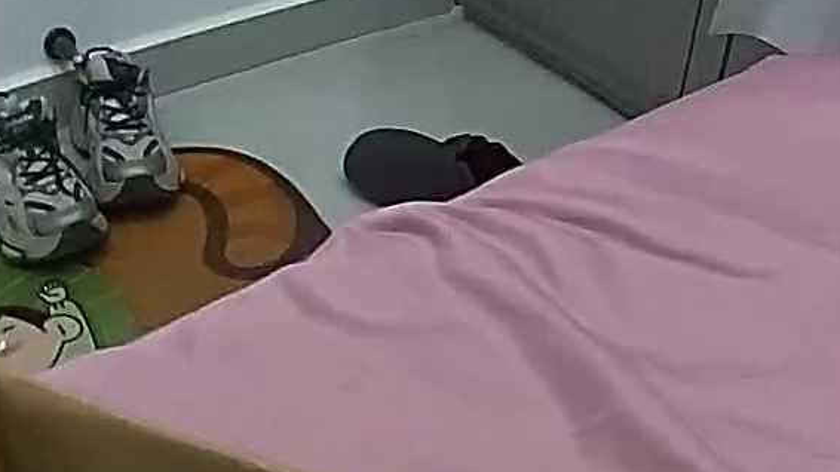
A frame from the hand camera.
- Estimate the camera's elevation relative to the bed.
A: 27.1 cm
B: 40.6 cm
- A
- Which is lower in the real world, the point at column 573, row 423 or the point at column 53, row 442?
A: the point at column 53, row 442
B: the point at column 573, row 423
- B
